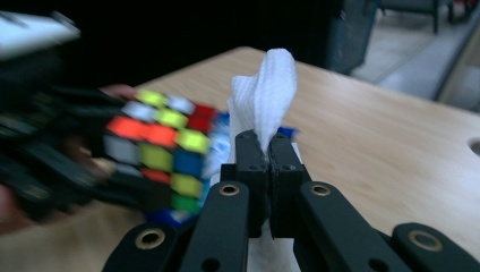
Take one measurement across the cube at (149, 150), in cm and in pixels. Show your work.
Actual span ≈ 5.7 cm
Endpoints: (105, 146), (205, 157)
Span in the image = √((205 − 105)² + (157 − 146)²) = 101 px
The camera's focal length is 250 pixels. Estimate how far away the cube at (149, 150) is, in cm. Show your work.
Distance from the camera = focal length × actual span / span in the image = 250 × 5.7 / 101 = 14.1 cm
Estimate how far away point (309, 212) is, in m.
0.061
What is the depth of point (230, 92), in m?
0.484
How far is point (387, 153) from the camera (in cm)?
32.5
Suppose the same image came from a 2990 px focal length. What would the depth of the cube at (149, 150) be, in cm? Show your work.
Distance from the camera = focal length × actual span / span in the image = 2990 × 5.7 / 101 = 168.7 cm
